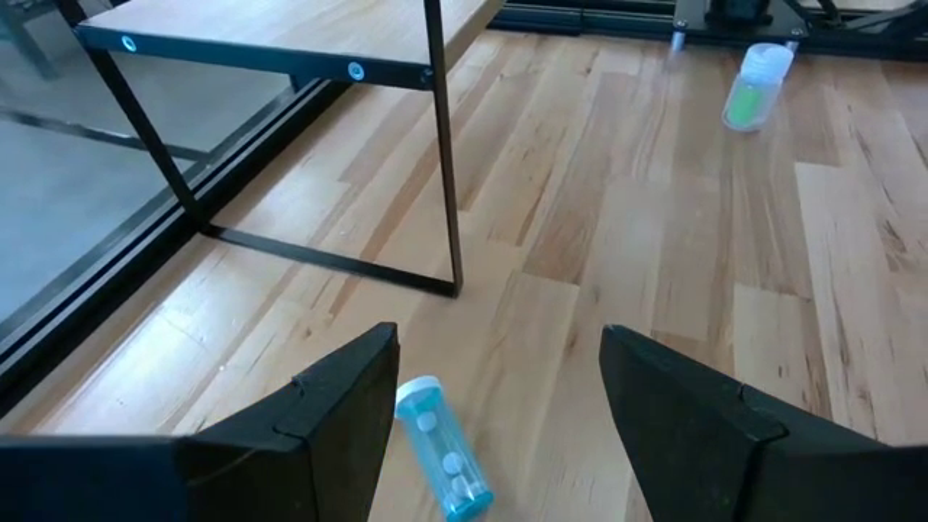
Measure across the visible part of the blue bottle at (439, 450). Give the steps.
True size ≈ 2.3 cm
Opposite edges: (418, 461), (465, 438)
Size in pixels = sqrt((465 - 418)^2 + (461 - 438)^2) = 52 px
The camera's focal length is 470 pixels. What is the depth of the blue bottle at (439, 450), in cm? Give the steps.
Distance = focal length * true size / size in pixels = 470 * 2.3 / 52 = 20.8 cm
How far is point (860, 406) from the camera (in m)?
0.23
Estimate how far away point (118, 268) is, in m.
0.29
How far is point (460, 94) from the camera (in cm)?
45.0
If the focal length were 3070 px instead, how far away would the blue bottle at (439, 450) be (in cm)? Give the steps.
Distance = focal length * true size / size in pixels = 3070 * 2.3 / 52 = 135.8 cm
